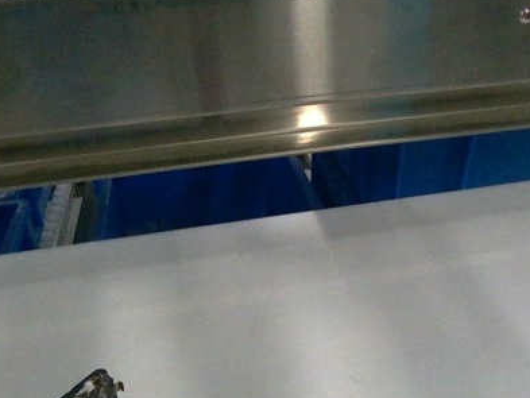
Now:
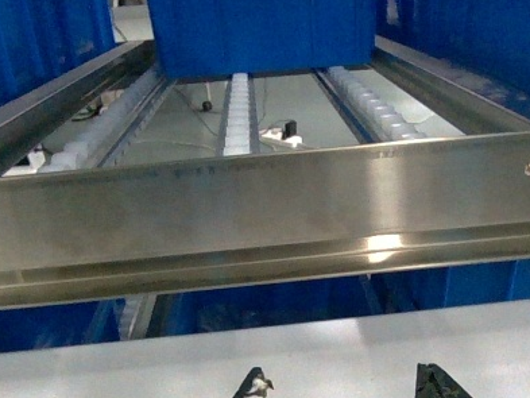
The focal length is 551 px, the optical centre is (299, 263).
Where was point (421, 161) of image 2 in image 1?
[400, 1]
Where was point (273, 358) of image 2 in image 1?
[220, 259]
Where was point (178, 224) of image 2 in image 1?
[94, 85]
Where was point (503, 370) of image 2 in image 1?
[481, 260]
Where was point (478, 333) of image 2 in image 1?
[450, 223]
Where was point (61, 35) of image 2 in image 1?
out of view
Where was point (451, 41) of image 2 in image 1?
out of view
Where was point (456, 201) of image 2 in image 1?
[438, 57]
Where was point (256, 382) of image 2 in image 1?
on the gripper
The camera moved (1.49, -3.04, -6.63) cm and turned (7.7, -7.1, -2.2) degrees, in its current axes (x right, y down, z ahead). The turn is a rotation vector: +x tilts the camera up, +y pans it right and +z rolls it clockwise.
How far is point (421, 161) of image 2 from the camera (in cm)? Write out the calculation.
In image 1: (400, 1)
Lens distortion: small
With the camera's turn undone = (400, 1) rotated by (-7.7, 7.1, 2.2) degrees = (474, 86)
Disparity in y = 86 - 161 = -75 px
Pixels from centre = 86 - 263 = -177 px
Depth = (focal length · move down - pixels from centre · move ahead) / disparity = (551 · (-3.04) - (-177) · (-6.63)) / (-75) = (-1675.04 - 1173.51) / (-75) = -2848.55 / (-75) = 38.0 cm
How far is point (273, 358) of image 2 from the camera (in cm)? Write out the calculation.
In image 1: (220, 259)
Lens distortion: small
With the camera's turn undone = (220, 259) rotated by (-7.7, 7.1, 2.2) degrees = (287, 331)
Disparity in y = 331 - 358 = -27 px
Pixels from centre = 331 - 263 = 68 px
Depth = (focal length · move down - pixels from centre · move ahead) / disparity = (551 · (-3.04) - 68 · (-6.63)) / (-27) = (-1675.04 - (-450.84)) / (-27) = -1224.2 / (-27) = 45.3 cm
